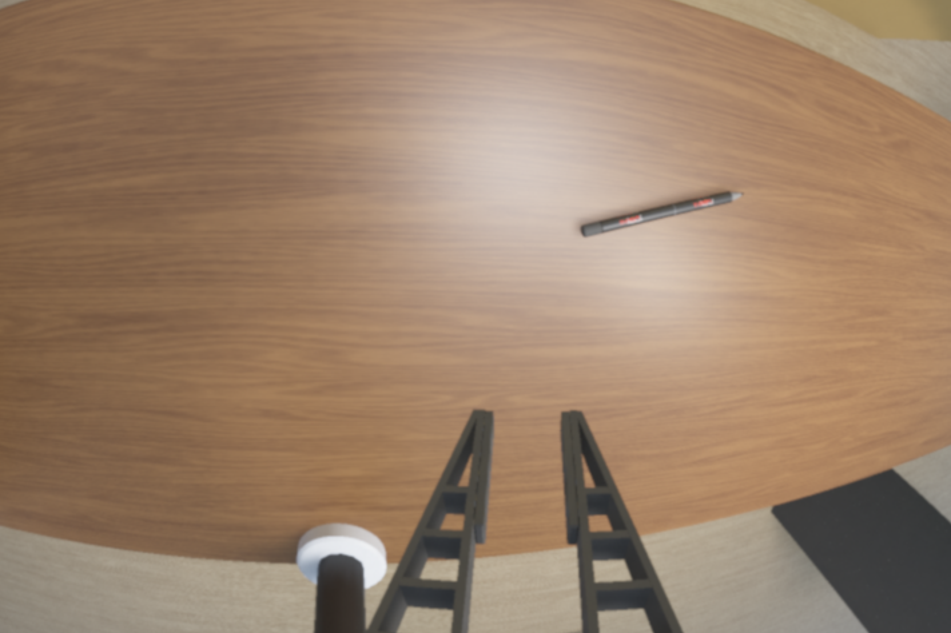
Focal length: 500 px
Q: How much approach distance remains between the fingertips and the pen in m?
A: 0.253 m
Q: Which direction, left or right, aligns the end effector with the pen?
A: right
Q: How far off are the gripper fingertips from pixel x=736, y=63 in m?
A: 0.349 m
